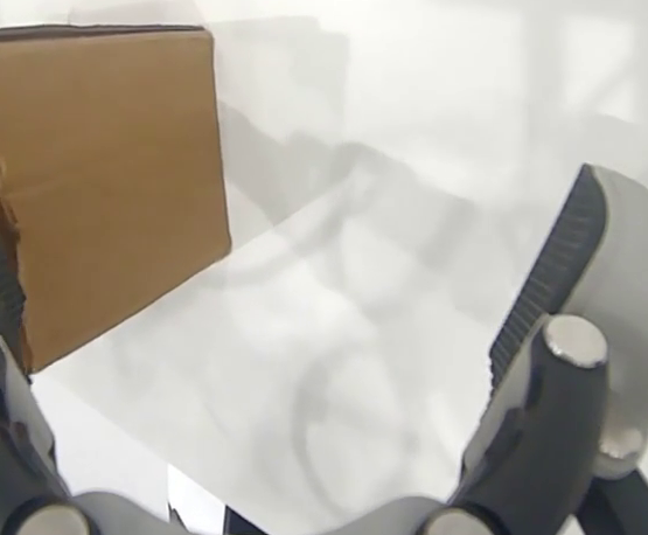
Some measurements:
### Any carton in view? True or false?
true

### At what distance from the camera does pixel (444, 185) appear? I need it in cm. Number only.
15.4

